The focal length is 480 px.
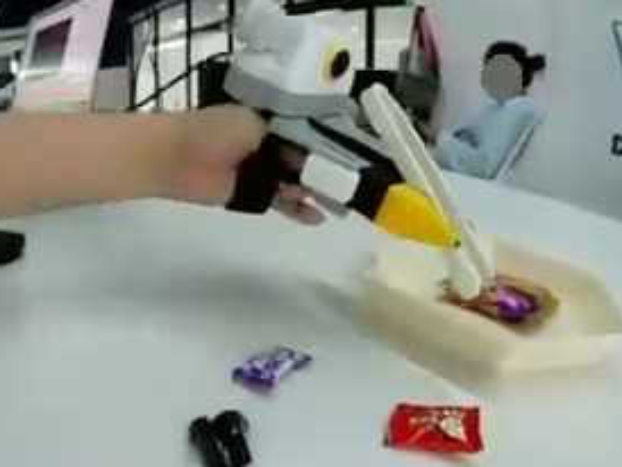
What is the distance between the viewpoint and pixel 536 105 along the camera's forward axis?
268.5 centimetres

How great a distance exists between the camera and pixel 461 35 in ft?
9.841

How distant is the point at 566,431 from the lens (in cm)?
21.1

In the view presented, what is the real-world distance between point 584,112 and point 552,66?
1.080 ft

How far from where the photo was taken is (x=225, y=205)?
34.8 cm

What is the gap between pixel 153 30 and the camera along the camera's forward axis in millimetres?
5107

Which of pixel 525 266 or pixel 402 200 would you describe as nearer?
pixel 402 200

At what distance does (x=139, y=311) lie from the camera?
312 millimetres

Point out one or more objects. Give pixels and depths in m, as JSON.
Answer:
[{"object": "purple-wrapped candy", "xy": [511, 302], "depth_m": 0.319}, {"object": "red packet", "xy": [432, 427], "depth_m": 0.198}, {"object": "purple candy", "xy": [271, 370], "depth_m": 0.238}, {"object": "cream container", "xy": [570, 357], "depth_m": 0.252}]

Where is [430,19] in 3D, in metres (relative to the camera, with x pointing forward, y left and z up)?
(3.161, -0.891, 1.569)

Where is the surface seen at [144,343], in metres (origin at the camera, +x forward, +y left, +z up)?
(0.269, 0.100, -0.065)

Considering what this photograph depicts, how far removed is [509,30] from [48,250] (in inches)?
121.12

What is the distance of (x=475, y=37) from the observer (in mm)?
2922

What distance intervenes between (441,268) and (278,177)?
177 mm

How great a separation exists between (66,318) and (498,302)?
30.2cm

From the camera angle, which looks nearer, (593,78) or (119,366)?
(119,366)

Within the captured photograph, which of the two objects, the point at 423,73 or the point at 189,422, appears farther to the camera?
the point at 423,73

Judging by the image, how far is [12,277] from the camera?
36.1 centimetres
